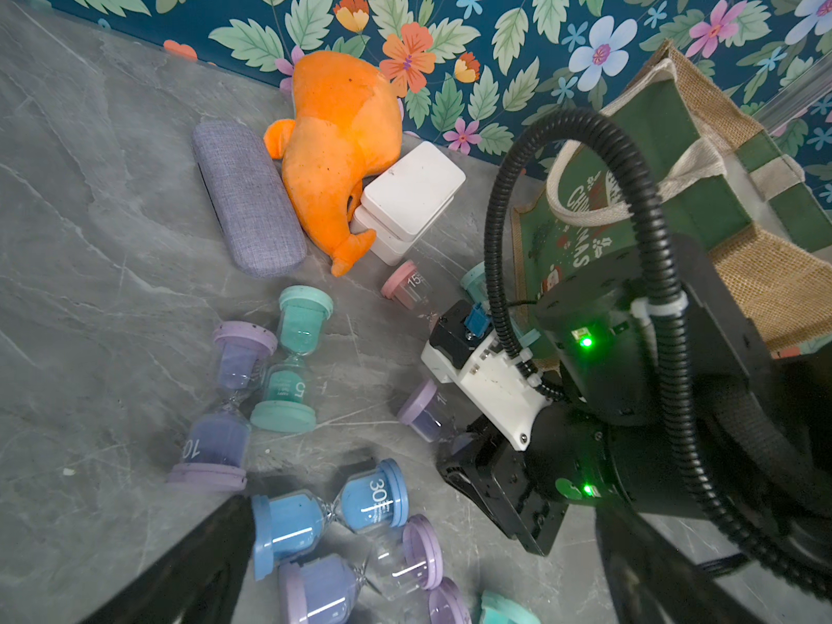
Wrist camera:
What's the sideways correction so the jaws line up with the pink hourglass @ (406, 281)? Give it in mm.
Left by 24mm.

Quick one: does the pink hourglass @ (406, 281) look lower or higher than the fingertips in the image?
Higher.

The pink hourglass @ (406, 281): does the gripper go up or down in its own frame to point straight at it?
Down.

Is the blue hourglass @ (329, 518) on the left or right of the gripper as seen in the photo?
Left.

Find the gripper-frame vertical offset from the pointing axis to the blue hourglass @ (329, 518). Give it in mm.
Down by 138mm.

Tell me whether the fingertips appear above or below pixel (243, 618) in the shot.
Above.

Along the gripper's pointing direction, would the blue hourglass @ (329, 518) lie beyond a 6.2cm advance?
Yep.

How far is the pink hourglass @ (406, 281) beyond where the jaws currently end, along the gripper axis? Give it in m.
0.262m.

